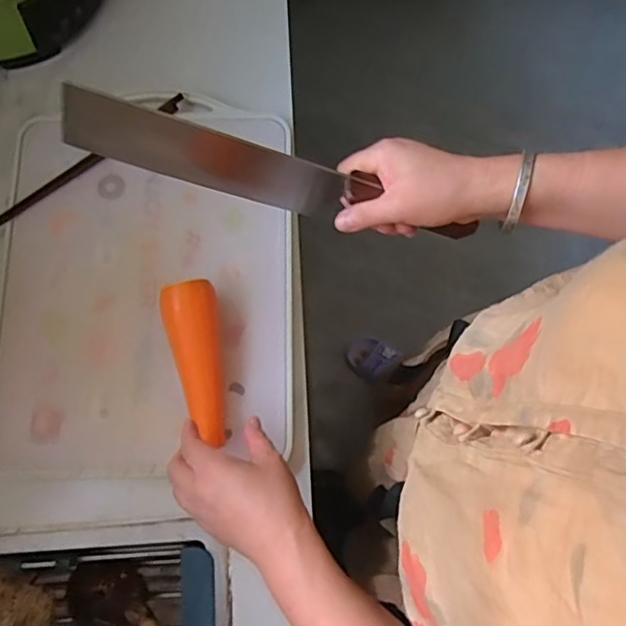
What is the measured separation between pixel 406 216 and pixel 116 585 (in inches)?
19.57

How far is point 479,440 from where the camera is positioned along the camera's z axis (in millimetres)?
307

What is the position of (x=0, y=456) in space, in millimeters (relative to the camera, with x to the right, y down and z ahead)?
(-319, 146, 568)

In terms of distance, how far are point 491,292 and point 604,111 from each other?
0.670 m

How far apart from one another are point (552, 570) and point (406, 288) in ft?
4.133

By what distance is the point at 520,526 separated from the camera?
0.784ft

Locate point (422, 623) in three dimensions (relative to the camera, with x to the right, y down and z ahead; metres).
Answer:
(0.061, 0.174, 0.310)

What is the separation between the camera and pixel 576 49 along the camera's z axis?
1.520 meters

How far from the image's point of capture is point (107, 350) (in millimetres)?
592

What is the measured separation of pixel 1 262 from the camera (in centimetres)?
61.9

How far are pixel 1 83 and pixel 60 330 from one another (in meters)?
0.337

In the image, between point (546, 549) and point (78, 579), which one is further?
point (78, 579)

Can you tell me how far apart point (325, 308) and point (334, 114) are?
0.535 m

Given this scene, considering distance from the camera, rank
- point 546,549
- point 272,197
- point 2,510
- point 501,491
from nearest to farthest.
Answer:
point 546,549 < point 501,491 < point 272,197 < point 2,510

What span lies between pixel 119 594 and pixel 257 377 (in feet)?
0.909

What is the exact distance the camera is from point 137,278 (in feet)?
2.010

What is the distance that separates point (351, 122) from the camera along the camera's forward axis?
1532mm

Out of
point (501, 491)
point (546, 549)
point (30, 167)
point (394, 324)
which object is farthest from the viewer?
point (394, 324)

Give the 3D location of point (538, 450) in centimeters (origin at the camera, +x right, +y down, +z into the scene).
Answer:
(10.4, 6.3, 25.3)

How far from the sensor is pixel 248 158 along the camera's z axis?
394mm

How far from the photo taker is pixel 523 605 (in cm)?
22.2

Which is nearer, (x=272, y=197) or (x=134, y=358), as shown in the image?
(x=272, y=197)

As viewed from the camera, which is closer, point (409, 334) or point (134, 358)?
point (134, 358)
